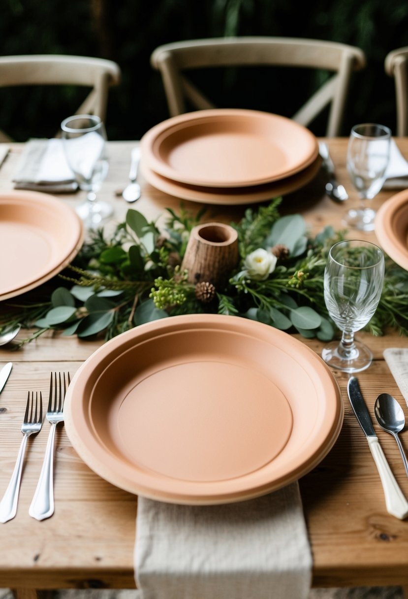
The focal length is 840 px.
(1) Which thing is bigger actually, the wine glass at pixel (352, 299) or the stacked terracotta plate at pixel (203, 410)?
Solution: The stacked terracotta plate wins.
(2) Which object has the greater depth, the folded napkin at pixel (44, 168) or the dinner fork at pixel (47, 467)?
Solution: The folded napkin lies farther out.
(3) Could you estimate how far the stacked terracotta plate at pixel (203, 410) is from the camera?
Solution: The camera is 95.4 centimeters from the stacked terracotta plate at pixel (203, 410).
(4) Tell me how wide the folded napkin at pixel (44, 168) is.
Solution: My estimate is 11.2 centimeters.
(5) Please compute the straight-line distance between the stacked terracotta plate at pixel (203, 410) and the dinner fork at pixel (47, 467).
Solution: Just about 18.3 centimeters.
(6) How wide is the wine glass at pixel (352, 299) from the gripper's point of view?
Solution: Roughly 6.4 centimeters.
